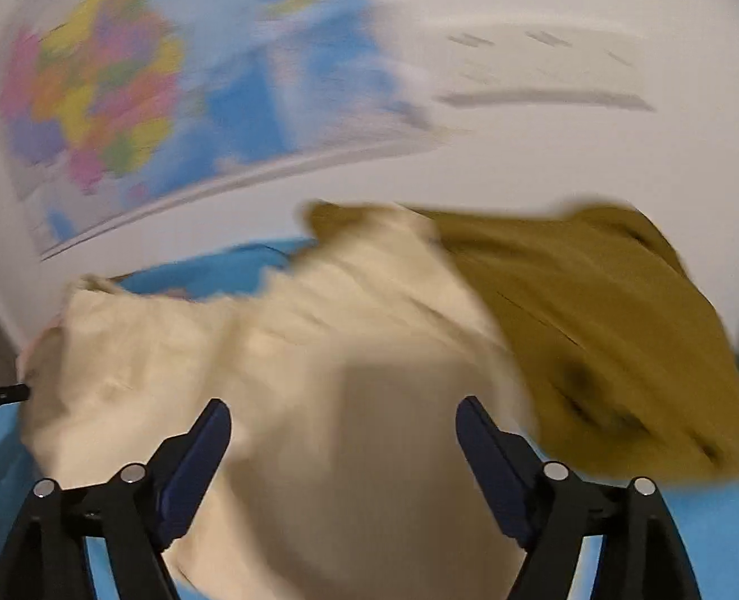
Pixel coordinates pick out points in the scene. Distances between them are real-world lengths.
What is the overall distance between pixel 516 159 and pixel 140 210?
535 millimetres

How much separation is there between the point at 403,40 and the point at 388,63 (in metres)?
0.031

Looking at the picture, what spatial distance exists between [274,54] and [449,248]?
0.287 metres

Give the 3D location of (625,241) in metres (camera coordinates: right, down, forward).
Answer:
(0.247, -0.058, 0.265)

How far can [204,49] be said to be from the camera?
0.989 ft

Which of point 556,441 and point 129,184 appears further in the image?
point 129,184

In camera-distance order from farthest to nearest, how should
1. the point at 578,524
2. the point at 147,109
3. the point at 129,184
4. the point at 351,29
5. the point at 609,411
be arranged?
1. the point at 129,184
2. the point at 147,109
3. the point at 351,29
4. the point at 609,411
5. the point at 578,524

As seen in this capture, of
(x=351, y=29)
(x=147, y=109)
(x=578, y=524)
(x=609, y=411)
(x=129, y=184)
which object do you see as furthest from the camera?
(x=129, y=184)

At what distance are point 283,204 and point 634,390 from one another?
0.405 m

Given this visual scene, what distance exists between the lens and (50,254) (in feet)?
1.899

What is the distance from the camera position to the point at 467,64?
11.09 inches

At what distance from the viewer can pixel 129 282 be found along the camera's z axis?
532 mm

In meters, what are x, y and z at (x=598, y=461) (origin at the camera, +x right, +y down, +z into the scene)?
(0.116, 0.078, 0.132)

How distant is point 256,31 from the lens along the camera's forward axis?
28.6 centimetres

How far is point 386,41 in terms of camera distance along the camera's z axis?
0.282m

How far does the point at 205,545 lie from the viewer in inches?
5.13

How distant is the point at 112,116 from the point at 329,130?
351 millimetres

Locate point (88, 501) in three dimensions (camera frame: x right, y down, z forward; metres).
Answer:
(-0.063, 0.046, 0.049)

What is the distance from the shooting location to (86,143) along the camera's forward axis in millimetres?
395

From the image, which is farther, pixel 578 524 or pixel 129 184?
pixel 129 184

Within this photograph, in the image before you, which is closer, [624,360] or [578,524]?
[578,524]

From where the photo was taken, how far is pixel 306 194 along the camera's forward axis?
40.2 cm

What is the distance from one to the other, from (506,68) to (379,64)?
0.130 meters
